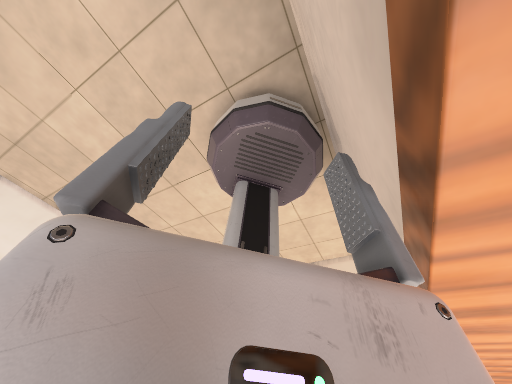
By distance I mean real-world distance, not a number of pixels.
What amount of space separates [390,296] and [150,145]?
0.332 feet

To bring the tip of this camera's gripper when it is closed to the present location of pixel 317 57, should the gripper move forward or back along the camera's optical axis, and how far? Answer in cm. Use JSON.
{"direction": "forward", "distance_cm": 32.5}

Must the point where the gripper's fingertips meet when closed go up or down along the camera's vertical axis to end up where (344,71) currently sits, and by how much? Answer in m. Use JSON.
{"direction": "up", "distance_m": 0.126}

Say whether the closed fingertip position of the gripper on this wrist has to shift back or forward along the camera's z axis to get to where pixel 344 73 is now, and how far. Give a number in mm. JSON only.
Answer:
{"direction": "forward", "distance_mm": 125}

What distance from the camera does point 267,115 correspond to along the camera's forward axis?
739mm

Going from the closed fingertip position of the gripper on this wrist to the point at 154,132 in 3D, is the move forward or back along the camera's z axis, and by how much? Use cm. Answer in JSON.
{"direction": "back", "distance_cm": 4.9}

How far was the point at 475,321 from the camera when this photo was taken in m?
0.186

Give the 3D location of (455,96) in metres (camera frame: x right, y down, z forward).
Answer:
(0.063, -0.030, 0.063)

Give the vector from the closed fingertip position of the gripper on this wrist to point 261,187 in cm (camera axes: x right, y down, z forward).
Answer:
(1.9, 1.4, 76.1)

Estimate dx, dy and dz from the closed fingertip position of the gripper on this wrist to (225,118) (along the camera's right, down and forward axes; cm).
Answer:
(-13.1, -26.7, 66.8)

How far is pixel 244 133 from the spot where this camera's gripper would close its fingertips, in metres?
0.658

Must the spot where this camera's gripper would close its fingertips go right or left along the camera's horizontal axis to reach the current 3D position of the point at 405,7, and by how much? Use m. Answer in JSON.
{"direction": "right", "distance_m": 0.044}

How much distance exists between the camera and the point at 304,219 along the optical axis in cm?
145.6

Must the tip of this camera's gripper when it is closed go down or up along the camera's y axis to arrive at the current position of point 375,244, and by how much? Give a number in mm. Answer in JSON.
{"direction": "down", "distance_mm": 60}

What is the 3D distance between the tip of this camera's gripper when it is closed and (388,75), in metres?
0.103

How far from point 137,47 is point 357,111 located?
0.967m

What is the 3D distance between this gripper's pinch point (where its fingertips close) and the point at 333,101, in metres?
0.400

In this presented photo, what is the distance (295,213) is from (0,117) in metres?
1.800

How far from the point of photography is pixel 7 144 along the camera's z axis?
118.9cm

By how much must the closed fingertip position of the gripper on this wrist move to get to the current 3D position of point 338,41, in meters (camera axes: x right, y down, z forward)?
(0.095, -0.150, 0.100)
